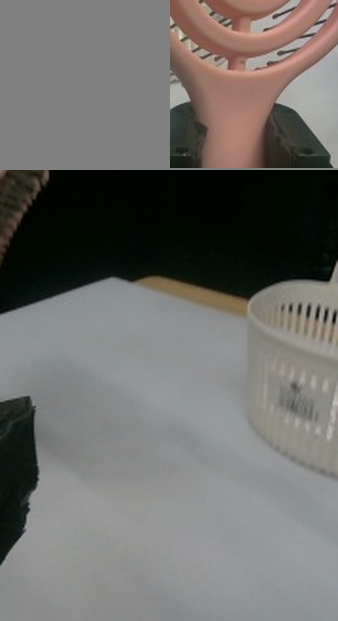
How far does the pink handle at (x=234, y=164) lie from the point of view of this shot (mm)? 84 mm
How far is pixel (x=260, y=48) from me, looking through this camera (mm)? 78 mm
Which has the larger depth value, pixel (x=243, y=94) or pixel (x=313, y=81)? Pixel (x=313, y=81)
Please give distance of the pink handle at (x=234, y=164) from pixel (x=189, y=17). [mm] 39 mm
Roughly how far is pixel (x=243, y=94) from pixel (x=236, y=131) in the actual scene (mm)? 10 mm
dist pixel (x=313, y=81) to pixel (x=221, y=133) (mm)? 271 mm
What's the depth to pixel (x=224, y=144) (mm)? 81 mm
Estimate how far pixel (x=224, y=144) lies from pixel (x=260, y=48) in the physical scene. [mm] 25 mm
